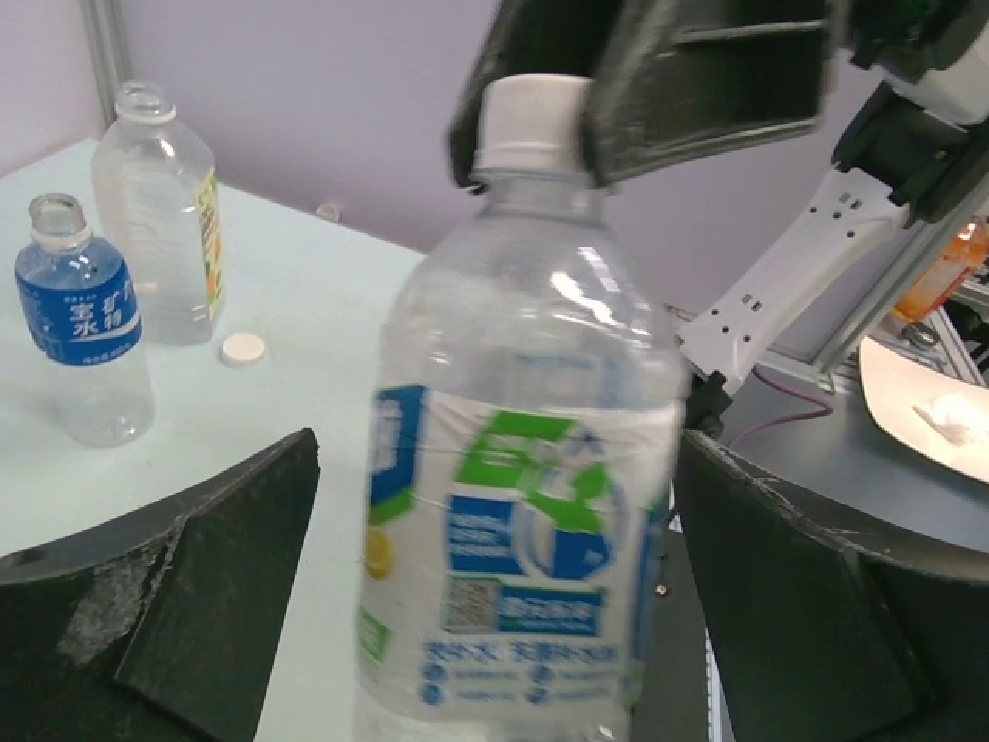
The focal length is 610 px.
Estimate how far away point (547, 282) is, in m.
0.117
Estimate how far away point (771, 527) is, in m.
0.097
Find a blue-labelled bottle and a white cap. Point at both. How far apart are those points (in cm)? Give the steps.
Blue-labelled bottle: pixel (73, 279), depth ≈ 38.6 cm
White cap: pixel (530, 112), depth ≈ 11.9 cm
Gap in the image plane ≈ 28.2 cm
Depth gap = 38.6 - 11.9 = 26.7 cm
Distance = √(gap in the image plane² + depth gap²) = √(28.2² + 26.7²) = 38.8 cm
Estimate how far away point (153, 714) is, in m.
0.081
